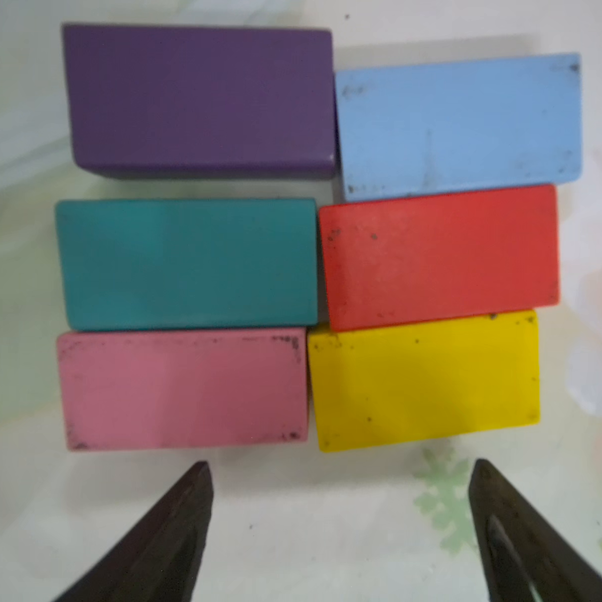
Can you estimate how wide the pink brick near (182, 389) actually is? It's about 0.028 metres across.
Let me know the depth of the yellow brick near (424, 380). The yellow brick near (424, 380) sits about 0.087 metres away.
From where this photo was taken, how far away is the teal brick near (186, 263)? Somewhere near 0.080 metres.
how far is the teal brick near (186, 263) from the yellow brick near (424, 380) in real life About 0.065 metres apart.
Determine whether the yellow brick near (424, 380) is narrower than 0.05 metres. yes
